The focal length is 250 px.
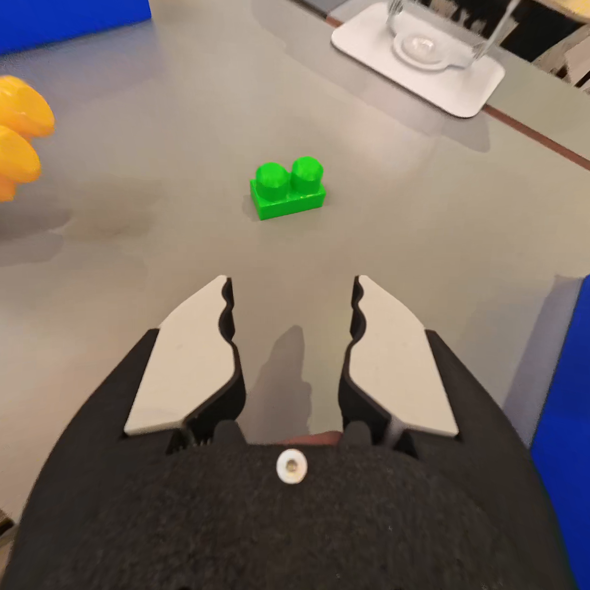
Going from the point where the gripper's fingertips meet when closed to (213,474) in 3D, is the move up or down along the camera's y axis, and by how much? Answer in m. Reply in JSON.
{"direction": "down", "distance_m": 0.044}

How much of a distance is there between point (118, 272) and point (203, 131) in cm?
17.2

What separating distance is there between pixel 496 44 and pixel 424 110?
1599 mm

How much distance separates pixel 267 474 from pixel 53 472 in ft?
0.148

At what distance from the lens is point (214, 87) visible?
11.24 inches

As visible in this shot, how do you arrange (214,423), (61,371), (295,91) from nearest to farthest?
(214,423) → (61,371) → (295,91)

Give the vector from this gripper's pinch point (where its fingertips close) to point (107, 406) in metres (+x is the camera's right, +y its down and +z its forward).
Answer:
(-0.048, 0.038, -0.080)

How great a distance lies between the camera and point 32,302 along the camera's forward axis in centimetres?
18.1

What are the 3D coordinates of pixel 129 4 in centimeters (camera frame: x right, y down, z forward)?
(-19.3, -33.8, 28.8)

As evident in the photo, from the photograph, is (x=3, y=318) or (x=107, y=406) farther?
(x=3, y=318)

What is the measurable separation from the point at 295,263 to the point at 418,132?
24.1cm

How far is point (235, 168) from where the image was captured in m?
0.248

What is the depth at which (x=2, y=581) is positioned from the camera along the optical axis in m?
0.039

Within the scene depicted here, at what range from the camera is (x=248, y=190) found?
240 millimetres

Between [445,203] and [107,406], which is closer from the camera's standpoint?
[107,406]

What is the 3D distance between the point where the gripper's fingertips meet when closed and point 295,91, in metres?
0.285

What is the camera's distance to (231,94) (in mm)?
285

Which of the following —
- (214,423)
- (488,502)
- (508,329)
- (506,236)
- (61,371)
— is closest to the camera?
(488,502)

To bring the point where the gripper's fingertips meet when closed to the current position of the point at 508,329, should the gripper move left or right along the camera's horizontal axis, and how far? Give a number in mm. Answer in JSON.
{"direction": "right", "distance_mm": 192}

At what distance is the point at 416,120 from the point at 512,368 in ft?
0.978

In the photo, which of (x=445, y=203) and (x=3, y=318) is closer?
(x=3, y=318)

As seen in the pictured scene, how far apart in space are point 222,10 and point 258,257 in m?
0.385

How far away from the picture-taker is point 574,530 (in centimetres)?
13.5

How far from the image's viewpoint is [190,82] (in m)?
0.283

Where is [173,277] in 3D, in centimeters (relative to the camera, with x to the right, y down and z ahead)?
(-9.9, -1.5, 20.1)

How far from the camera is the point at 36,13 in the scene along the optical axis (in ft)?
0.825

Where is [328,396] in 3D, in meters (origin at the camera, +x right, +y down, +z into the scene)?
(0.025, 0.075, 0.184)
